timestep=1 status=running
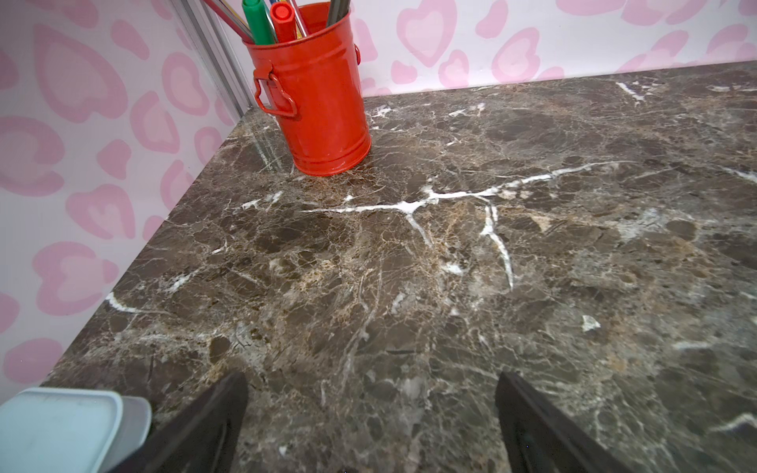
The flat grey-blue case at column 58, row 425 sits 0.181 m from the gripper's fingertips.
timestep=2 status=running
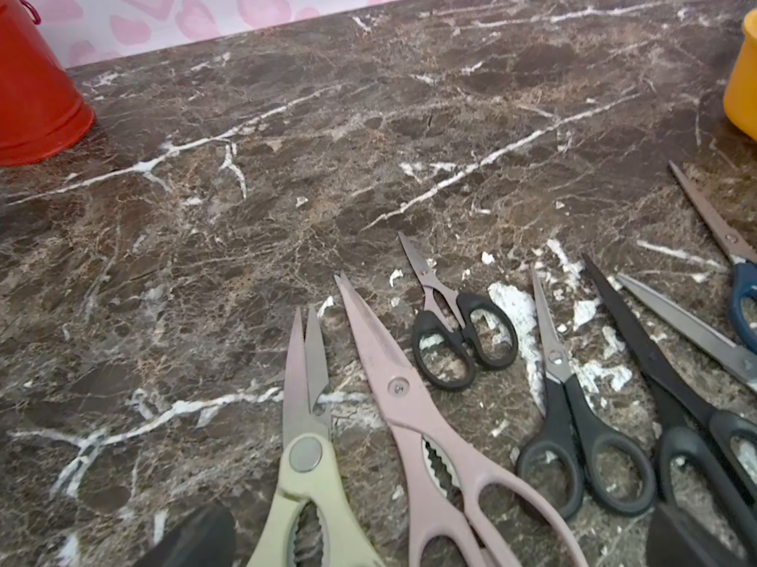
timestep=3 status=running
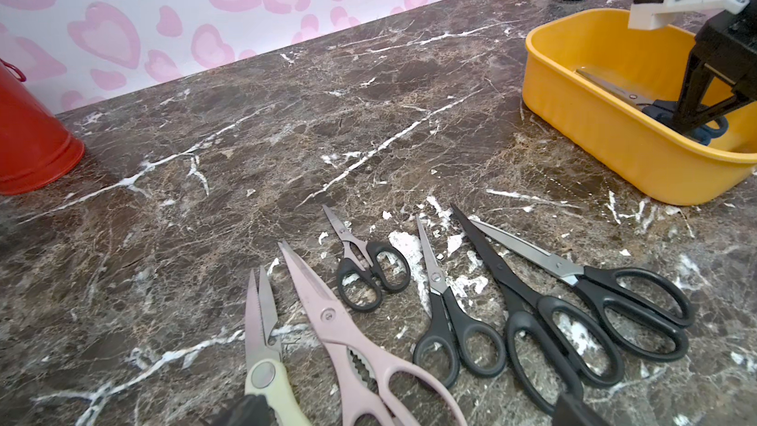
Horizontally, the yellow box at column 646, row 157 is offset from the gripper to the right.
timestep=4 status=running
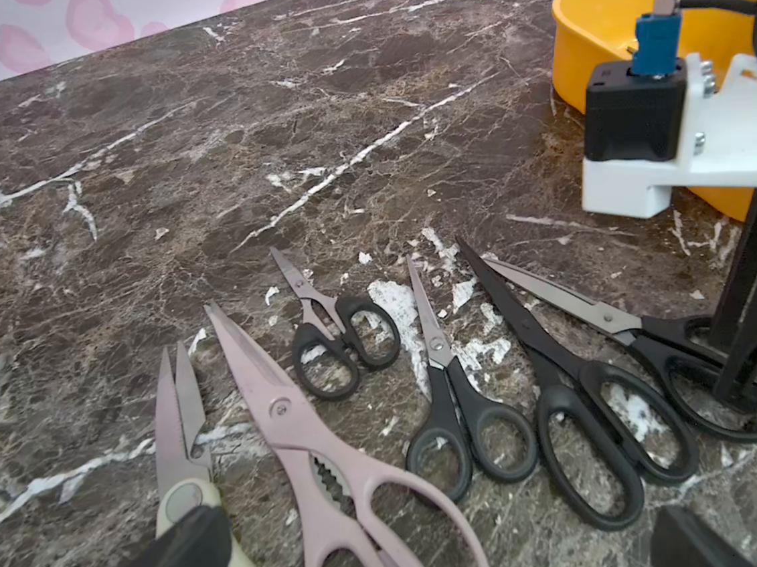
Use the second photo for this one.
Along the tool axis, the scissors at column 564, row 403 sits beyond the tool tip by 0.115 m.
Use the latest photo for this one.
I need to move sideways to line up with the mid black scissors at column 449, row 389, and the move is 0.006 m to the right.
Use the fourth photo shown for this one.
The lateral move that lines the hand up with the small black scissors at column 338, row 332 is 0.058 m to the left.
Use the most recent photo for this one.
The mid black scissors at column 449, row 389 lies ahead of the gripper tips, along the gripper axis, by 0.120 m.
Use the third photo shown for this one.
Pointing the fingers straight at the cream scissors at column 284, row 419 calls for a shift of 0.076 m to the left and 0.091 m down.
